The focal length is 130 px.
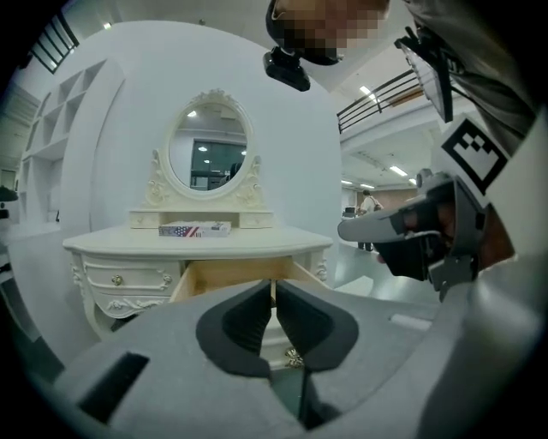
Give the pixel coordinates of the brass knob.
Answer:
(294, 357)

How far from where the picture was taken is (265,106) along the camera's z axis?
74.7 cm

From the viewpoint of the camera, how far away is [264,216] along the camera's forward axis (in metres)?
0.647

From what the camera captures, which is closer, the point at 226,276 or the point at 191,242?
the point at 191,242

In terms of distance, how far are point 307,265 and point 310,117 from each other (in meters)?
1.124

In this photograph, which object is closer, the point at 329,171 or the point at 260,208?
the point at 260,208

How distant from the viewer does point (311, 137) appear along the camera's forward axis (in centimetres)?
90.8

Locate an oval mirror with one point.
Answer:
(209, 153)

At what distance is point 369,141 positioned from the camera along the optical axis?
2268 millimetres

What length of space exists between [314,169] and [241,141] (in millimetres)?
566

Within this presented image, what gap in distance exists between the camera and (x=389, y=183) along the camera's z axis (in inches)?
180.15

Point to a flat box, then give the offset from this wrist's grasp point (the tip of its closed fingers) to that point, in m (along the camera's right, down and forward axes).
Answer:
(194, 229), offset (-0.282, -0.015, 0.295)

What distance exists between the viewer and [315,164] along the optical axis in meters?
0.933

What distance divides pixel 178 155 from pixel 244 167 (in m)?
0.406

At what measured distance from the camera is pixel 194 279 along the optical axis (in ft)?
1.130

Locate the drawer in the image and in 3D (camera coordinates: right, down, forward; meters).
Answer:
[230, 275], at (-0.146, 0.193, 0.403)

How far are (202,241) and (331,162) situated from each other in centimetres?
110.1

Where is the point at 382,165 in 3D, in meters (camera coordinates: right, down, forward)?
(3.942, -1.913, 3.711)

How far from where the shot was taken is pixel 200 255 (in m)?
0.303

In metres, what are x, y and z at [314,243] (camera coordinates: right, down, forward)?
(0.136, 0.083, 0.418)

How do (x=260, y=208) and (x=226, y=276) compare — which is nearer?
(x=226, y=276)
